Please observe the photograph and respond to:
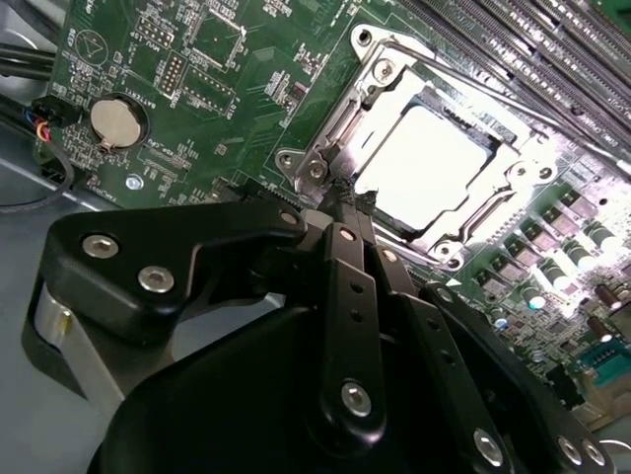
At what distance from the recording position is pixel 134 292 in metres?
0.068

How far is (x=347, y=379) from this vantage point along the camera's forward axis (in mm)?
65

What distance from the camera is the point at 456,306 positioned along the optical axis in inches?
4.57

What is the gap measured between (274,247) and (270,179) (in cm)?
7.1

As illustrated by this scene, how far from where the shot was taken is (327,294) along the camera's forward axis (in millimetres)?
86

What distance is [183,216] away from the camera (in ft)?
0.302

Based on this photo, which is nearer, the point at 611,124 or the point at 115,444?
the point at 115,444

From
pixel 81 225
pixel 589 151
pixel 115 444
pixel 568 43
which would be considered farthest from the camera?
pixel 589 151

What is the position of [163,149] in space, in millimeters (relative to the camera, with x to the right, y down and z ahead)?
(-64, -36, 167)

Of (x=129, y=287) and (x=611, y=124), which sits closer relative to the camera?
(x=129, y=287)

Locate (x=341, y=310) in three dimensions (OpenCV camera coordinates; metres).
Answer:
(0.006, 0.016, 0.082)

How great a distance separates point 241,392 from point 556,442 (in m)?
0.064

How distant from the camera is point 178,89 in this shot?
153 millimetres

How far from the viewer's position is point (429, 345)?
0.084 m

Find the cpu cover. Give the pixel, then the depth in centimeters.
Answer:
(389, 74), 14.1 centimeters

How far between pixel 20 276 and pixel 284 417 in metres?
0.121

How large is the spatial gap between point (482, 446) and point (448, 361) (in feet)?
0.068

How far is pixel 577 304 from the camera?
0.651 feet
